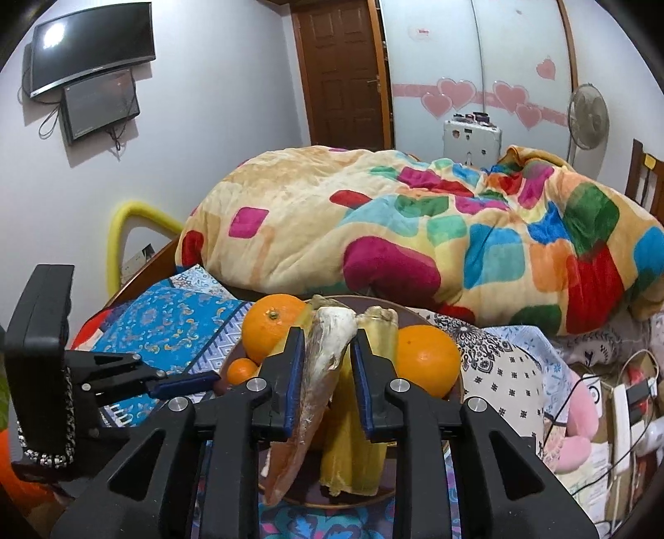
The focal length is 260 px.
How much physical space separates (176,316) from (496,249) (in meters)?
0.518

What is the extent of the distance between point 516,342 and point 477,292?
11.0cm

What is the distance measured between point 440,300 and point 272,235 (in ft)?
1.102

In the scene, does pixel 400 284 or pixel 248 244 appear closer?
pixel 400 284

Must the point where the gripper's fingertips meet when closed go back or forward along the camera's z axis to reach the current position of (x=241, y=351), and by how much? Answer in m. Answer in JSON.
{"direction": "forward", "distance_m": 0.092}

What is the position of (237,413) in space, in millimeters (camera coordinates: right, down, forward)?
(-26, 42, 66)

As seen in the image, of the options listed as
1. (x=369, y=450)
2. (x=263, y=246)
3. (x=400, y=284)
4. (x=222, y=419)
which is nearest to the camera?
(x=222, y=419)

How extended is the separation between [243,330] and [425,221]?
40.5cm

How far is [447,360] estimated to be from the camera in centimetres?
14.9

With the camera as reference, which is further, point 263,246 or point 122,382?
point 263,246

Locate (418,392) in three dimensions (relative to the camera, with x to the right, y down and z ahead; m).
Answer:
(0.030, 0.038, 0.073)

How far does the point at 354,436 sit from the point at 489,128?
1.648 metres

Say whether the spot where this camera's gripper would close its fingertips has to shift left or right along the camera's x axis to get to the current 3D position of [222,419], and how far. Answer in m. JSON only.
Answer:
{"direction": "left", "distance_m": 0.031}

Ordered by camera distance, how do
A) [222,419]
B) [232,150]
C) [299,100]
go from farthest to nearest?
1. [299,100]
2. [232,150]
3. [222,419]

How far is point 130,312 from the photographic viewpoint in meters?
0.314

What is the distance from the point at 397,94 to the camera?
1474mm

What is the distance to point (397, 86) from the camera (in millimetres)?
1431

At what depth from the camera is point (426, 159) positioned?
1.684 meters

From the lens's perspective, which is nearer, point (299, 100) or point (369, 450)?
point (369, 450)

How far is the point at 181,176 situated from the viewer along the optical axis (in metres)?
1.271

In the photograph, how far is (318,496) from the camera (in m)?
0.116

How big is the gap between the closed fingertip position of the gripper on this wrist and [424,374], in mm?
70

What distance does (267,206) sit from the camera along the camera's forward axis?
22.42 inches

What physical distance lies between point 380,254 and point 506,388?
25.0 cm

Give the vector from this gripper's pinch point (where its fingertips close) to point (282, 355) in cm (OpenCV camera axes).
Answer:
(-1.9, -0.3, -2.7)

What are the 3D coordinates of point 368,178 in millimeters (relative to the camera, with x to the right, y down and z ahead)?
(123, -270, 676)

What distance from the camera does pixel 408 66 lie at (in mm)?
1303
